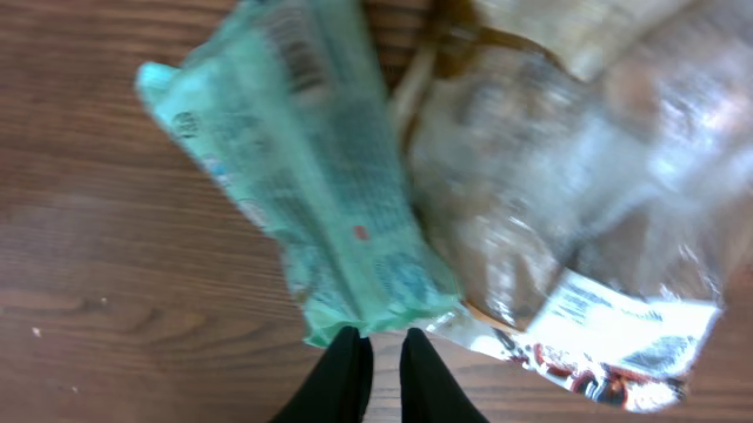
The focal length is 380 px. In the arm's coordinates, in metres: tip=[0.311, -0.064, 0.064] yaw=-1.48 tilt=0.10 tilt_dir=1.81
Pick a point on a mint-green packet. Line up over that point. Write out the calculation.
Mint-green packet: at (271, 106)
Where the gripper would land: (386, 263)
Gap right in the picture ~ -0.038 m
Gap up in the picture ~ 0.050 m
Picture right, in the arm's axes = (cos(yaw), sin(yaw)) = (cos(-1.48), sin(-1.48)) = (0.091, -0.996)
Picture up, in the arm's axes = (-sin(yaw), cos(yaw)) = (0.996, 0.091)
Move = gap right * picture right + gap up * picture up = -0.038 * (0.091, -0.996) + 0.050 * (0.996, 0.091) = (0.046, 0.042) m
Goal = tip + move = (0.311, -0.064) + (0.046, 0.042) = (0.357, -0.022) m
Distance to move = sqrt(0.046**2 + 0.042**2) = 0.062 m
Lined up before moving (within 0.02 m)? 0.062 >= 0.02, so no
